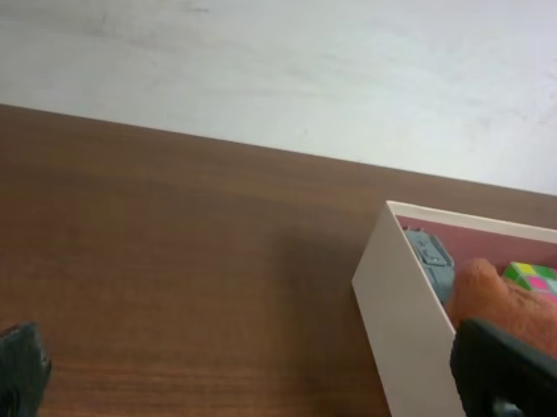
> how far left or right do the fingers have to go to be in line with the multicoloured puzzle cube
10 in right.
> Tell the distance of the fingers tips to the brown plush at (487,297).
8 in.
> How far in the gripper's pointing direction does the multicoloured puzzle cube lie beyond the fingertips?
9 in.
